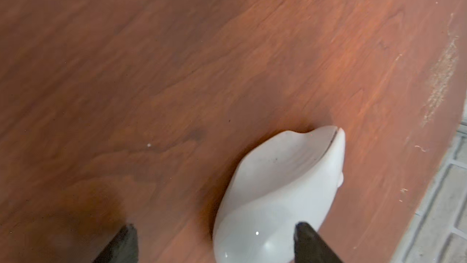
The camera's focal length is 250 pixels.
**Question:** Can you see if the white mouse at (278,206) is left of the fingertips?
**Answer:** nope

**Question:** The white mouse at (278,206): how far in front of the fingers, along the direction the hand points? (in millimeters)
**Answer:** 23 millimeters

